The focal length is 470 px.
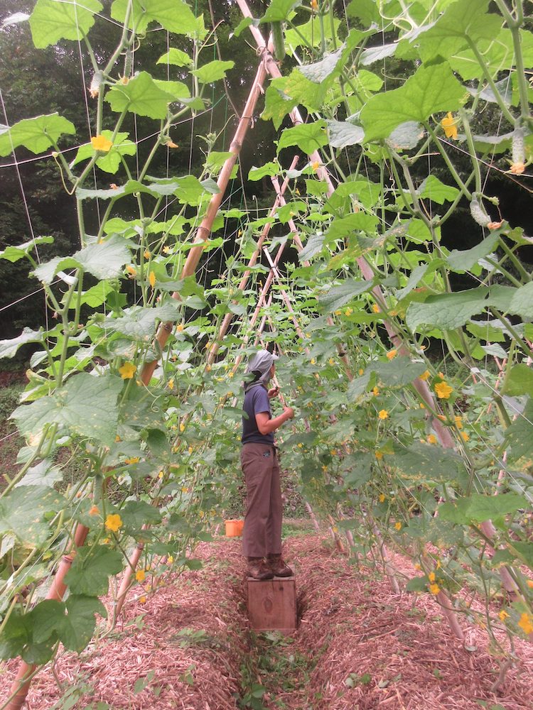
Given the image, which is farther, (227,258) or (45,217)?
(45,217)

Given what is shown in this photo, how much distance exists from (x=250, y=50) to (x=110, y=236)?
139 inches

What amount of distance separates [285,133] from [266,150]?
405 cm

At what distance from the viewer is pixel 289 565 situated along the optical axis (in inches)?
136

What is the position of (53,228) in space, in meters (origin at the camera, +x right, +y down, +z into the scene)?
(-3.17, -1.89, 7.04)

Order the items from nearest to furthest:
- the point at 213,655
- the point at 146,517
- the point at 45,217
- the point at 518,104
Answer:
1. the point at 518,104
2. the point at 146,517
3. the point at 213,655
4. the point at 45,217

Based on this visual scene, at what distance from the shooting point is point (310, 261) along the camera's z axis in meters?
2.66

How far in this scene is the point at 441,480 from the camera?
1.03 m

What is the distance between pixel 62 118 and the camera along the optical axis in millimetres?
1046

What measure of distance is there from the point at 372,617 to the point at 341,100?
2028mm

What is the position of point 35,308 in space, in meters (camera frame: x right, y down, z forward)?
(-3.54, -0.71, 7.26)

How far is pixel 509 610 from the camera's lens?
1.43 m

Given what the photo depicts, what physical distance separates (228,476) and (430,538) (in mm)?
2719

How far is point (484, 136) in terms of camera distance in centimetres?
92

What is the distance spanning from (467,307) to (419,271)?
18 centimetres

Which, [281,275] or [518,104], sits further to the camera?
[281,275]

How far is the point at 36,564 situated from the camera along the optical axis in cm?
105

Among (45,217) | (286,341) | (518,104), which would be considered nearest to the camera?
(518,104)

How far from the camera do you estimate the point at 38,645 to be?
0.96 meters

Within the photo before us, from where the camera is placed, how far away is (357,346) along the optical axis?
6.19 ft

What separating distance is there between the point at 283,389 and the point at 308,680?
2022mm

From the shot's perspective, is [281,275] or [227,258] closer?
[227,258]

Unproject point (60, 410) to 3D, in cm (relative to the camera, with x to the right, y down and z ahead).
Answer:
(-37, 10, 84)
